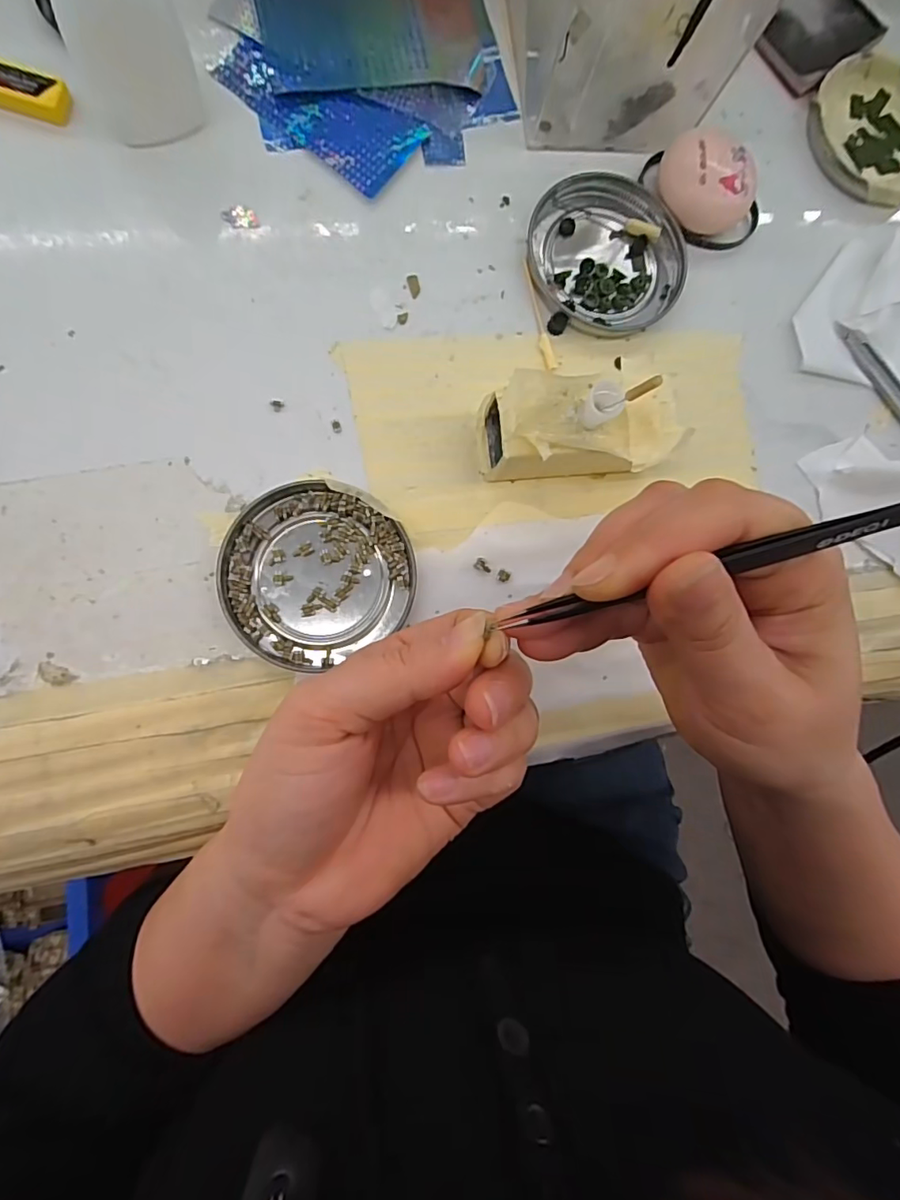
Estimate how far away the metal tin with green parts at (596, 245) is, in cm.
26.5
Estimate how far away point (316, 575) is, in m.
0.226
